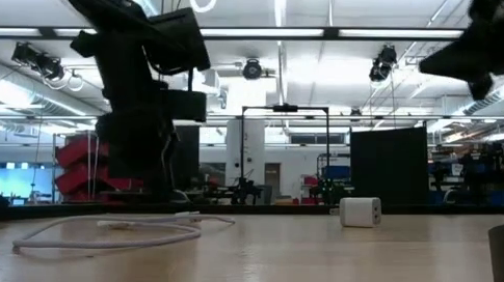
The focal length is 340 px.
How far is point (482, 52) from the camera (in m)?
0.385
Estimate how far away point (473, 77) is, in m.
0.418
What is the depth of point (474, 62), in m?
0.390
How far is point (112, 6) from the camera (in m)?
0.387
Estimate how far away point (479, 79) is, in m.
0.419
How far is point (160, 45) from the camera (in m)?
0.401
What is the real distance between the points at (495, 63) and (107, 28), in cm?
47.9
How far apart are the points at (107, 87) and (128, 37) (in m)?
0.065
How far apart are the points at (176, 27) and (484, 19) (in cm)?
38.7
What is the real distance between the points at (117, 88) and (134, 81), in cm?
2.0
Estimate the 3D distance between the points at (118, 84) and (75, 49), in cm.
6.9
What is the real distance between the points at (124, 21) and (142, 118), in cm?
17.6
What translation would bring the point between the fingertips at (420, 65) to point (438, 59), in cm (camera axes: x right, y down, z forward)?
1.6, -0.4, -1.4
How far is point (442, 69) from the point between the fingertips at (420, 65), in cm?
2.6
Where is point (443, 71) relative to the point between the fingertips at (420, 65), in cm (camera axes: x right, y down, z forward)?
2.5, 0.9, -0.8
